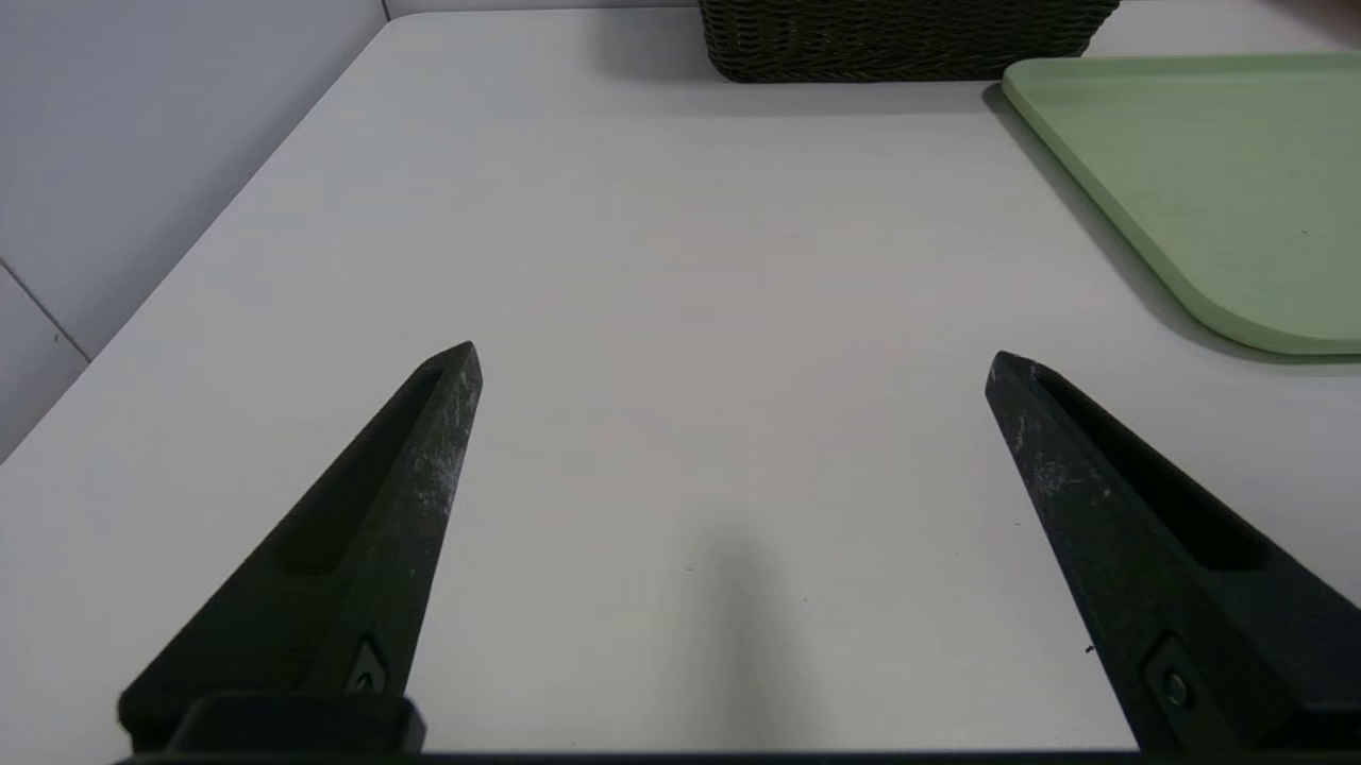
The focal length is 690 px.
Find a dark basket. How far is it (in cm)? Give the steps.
Location: (782, 40)
Edges: (706, 40), (1088, 40)
Apparent size = 1088 - 706 = 382 px
Actual size ≈ 23.4 cm
Depth = focal length * actual size / apparent size = 690 * 23.4 / 382 = 42.3 cm
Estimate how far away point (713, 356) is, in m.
0.254
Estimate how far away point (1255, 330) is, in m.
0.246
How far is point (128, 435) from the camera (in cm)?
23.1
